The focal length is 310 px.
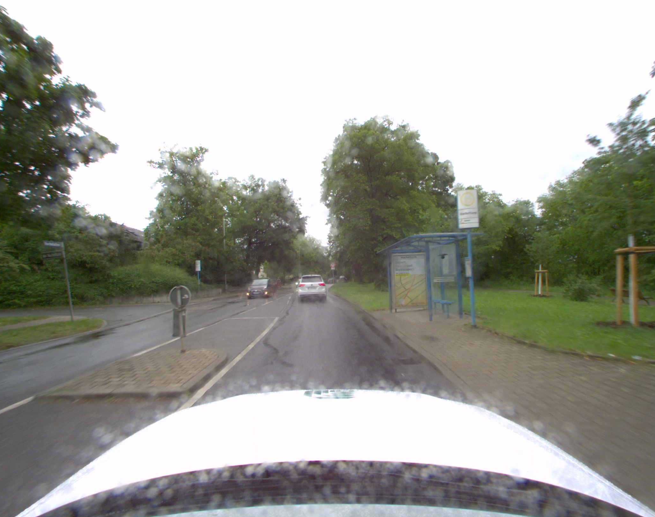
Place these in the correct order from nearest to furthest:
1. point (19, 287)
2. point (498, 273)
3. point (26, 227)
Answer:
point (26, 227) < point (19, 287) < point (498, 273)

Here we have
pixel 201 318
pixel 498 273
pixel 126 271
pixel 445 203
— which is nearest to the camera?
pixel 201 318

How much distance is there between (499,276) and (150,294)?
46.0 m

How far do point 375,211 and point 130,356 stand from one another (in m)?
20.0

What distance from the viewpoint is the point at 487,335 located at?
6409 mm

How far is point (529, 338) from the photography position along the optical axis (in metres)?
5.67

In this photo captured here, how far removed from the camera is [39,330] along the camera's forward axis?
9.28 metres

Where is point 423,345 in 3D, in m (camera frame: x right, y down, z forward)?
(1.85, 1.67, 5.93)

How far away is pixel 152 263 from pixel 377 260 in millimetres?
17701

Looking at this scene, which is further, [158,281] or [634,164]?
[158,281]

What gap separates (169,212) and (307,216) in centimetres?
1848

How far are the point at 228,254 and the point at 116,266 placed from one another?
13985mm

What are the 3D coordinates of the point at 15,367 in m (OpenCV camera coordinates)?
(-5.52, 1.91, 5.34)

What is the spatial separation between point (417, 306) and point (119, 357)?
30.3 ft

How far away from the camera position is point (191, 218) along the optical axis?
35052mm

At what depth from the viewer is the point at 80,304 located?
18905 mm

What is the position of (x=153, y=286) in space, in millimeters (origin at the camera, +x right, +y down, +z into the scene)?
(-12356, 1964, 21729)

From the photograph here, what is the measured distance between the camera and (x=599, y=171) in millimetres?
6769

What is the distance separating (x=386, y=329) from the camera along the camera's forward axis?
8.21 m

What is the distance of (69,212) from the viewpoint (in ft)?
30.1

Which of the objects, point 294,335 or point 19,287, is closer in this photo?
point 294,335

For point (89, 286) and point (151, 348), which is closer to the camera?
point (151, 348)

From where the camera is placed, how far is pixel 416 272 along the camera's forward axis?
11.4 metres
